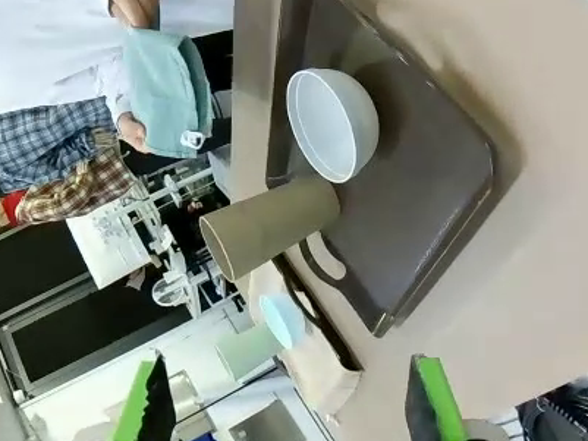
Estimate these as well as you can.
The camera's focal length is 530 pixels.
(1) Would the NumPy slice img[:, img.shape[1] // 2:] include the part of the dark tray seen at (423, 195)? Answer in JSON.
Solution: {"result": "yes"}
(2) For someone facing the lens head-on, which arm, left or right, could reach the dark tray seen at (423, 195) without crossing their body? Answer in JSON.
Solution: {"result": "left"}
